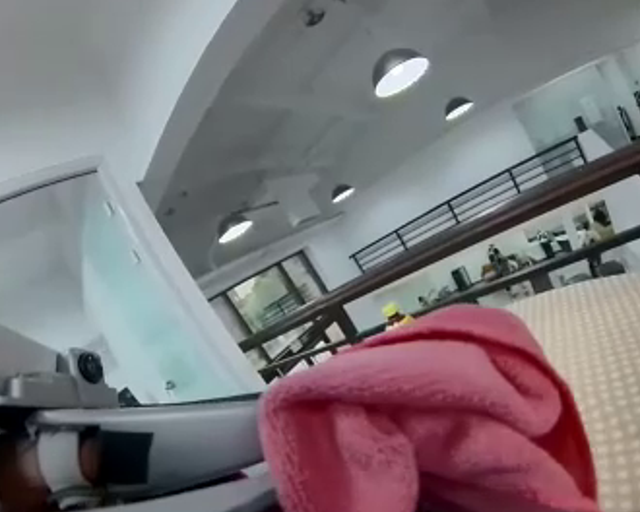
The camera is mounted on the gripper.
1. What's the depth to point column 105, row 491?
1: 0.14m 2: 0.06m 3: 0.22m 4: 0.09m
4
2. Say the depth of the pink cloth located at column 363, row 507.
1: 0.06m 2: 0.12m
1
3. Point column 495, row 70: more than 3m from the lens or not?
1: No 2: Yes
2
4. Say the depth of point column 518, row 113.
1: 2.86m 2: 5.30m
2
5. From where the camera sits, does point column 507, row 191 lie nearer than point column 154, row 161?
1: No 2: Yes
1
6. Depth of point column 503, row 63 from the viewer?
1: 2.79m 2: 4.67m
2
